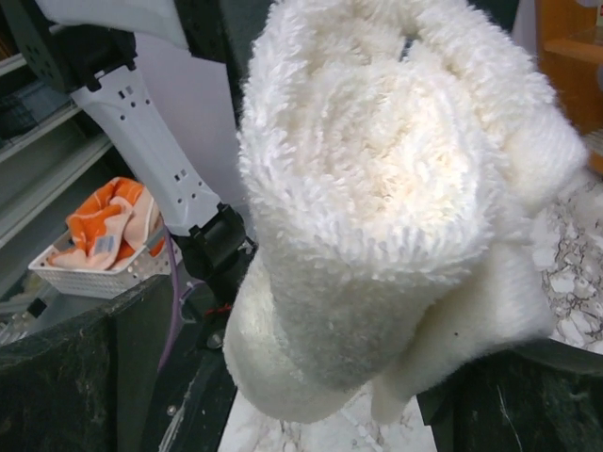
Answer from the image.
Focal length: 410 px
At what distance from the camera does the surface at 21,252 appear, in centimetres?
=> 216.4 cm
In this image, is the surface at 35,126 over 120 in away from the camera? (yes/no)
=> no
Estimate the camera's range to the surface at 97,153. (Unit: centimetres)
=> 258.7 cm
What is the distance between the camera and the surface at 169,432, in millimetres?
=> 456 mm
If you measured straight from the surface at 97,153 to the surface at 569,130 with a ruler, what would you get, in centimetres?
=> 288.5 cm
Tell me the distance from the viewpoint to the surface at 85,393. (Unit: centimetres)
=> 8.4 cm
